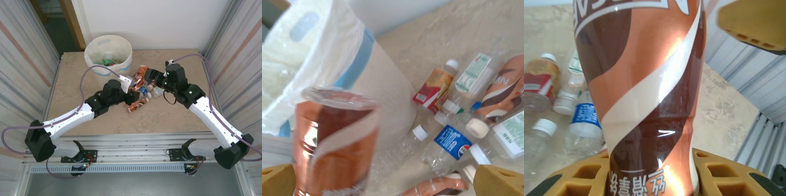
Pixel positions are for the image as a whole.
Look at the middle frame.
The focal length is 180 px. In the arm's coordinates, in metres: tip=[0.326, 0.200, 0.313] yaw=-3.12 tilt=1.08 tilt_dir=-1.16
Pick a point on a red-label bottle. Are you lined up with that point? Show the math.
Red-label bottle: at (432, 89)
Going straight down, the gripper lands at: (486, 194)
Error right in the picture: about -0.045 m
Error up in the picture: about 0.201 m
Picture right, in the arm's axes = (cos(yaw), sin(yaw)) = (cos(-3.12), sin(-3.12)) = (-1.000, -0.022)
Picture up, in the arm's axes = (-sin(yaw), cos(yaw)) = (0.022, -1.000)
Move = error right * picture right + error up * picture up = -0.045 * (-1.000, -0.022) + 0.201 * (0.022, -1.000) = (0.049, -0.200) m
New position = tip + move = (0.326, 0.200) + (0.049, -0.200) = (0.375, 0.000) m
Length of the move = sqrt(0.049^2 + (-0.200)^2) = 0.206 m
Lined up (within 0.02 m)? 0.206 >= 0.02, so no
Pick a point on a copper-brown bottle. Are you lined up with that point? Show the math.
Copper-brown bottle: at (334, 150)
Going straight down, the gripper lands at: (486, 194)
Error right in the picture: about -0.026 m
Error up in the picture: about 0.013 m
Picture right, in the arm's axes = (cos(yaw), sin(yaw)) = (cos(-3.12), sin(-3.12)) = (-1.000, -0.022)
Picture up, in the arm's axes = (-sin(yaw), cos(yaw)) = (0.022, -1.000)
Move = error right * picture right + error up * picture up = -0.026 * (-1.000, -0.022) + 0.013 * (0.022, -1.000) = (0.026, -0.012) m
New position = tip + move = (0.326, 0.200) + (0.026, -0.012) = (0.352, 0.188) m
Length of the move = sqrt(0.026^2 + (-0.012)^2) = 0.029 m
Lined up (within 0.02 m)? 0.029 >= 0.02, so no
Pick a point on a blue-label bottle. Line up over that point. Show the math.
Blue-label bottle: at (450, 139)
Going straight down, the gripper lands at: (486, 194)
Error right in the picture: about -0.027 m
Error up in the picture: about 0.089 m
Picture right, in the arm's axes = (cos(yaw), sin(yaw)) = (cos(-3.12), sin(-3.12)) = (-1.000, -0.022)
Picture up, in the arm's axes = (-sin(yaw), cos(yaw)) = (0.022, -1.000)
Move = error right * picture right + error up * picture up = -0.027 * (-1.000, -0.022) + 0.089 * (0.022, -1.000) = (0.029, -0.088) m
New position = tip + move = (0.326, 0.200) + (0.029, -0.088) = (0.355, 0.112) m
Length of the move = sqrt(0.029^2 + (-0.088)^2) = 0.093 m
Lined up before moving (within 0.02 m)? 0.093 >= 0.02, so no
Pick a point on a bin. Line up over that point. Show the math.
Bin: at (389, 91)
Going straight down, the gripper lands at: (486, 194)
Error right in the picture: about -0.103 m
Error up in the picture: about 0.175 m
Picture right, in the arm's axes = (cos(yaw), sin(yaw)) = (cos(-3.12), sin(-3.12)) = (-1.000, -0.022)
Picture up, in the arm's axes = (-sin(yaw), cos(yaw)) = (0.022, -1.000)
Move = error right * picture right + error up * picture up = -0.103 * (-1.000, -0.022) + 0.175 * (0.022, -1.000) = (0.107, -0.173) m
New position = tip + move = (0.326, 0.200) + (0.107, -0.173) = (0.433, 0.027) m
Length of the move = sqrt(0.107^2 + (-0.173)^2) = 0.203 m
Lined up before moving (within 0.02 m)? 0.203 >= 0.02, so no
